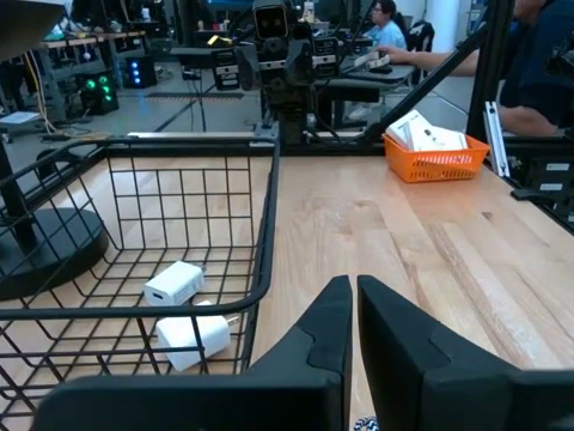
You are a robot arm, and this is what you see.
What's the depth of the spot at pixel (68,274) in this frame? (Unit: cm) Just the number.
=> 40.5
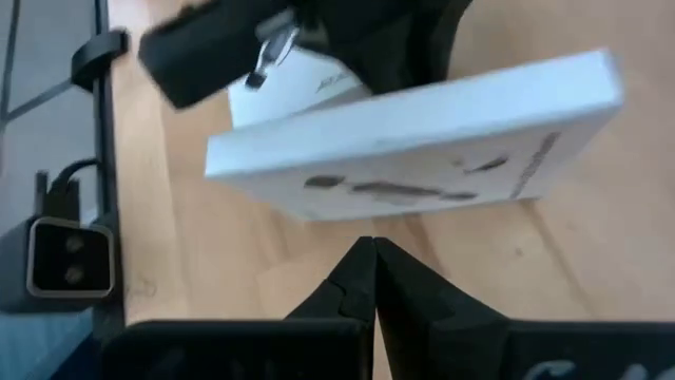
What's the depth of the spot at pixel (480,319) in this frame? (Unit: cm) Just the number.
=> 5.7
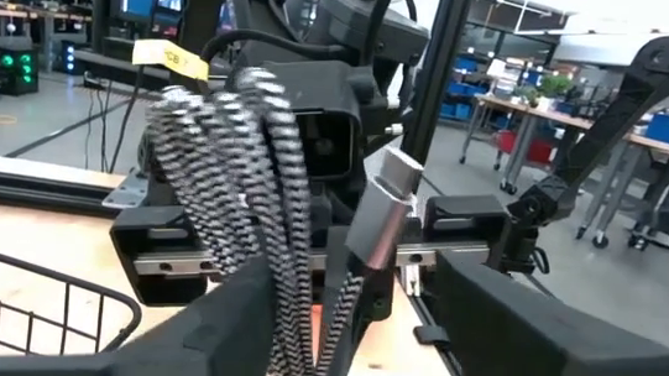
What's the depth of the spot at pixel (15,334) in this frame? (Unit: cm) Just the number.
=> 33.8
